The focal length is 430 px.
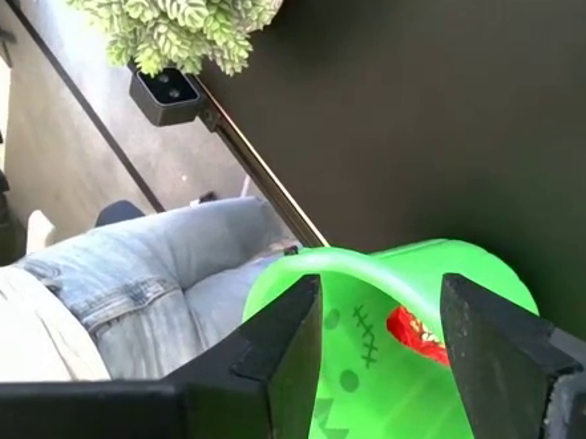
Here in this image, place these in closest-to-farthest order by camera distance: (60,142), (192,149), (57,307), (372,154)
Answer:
(372,154)
(57,307)
(192,149)
(60,142)

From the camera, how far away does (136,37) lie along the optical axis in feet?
0.914

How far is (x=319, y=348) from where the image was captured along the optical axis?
9.2 centimetres

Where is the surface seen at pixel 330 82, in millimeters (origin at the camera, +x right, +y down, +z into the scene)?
(28, -102, 318)

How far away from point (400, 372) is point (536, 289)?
0.378 ft

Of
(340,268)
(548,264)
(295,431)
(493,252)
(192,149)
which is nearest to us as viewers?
(295,431)

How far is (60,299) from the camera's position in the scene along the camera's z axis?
66.9cm

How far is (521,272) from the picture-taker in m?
0.264

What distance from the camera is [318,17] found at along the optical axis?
1.008 feet

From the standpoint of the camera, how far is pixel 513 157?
24.5 cm

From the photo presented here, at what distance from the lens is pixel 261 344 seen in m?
0.068

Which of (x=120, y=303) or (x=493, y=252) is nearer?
(x=493, y=252)

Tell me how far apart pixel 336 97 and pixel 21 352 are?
1.748 feet

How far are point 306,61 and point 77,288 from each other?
543 millimetres

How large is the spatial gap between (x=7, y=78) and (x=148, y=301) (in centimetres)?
265.3

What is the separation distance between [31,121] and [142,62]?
2901 mm

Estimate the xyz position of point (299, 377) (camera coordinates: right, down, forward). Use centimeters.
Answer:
(0.1, 2.7, 7.4)

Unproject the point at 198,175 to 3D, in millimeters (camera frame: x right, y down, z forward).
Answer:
(-380, -181, 1828)

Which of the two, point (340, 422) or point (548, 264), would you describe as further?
point (340, 422)

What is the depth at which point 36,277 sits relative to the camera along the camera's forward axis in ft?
2.256

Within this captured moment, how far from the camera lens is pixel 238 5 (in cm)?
25.1

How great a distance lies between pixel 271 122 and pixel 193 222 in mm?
562
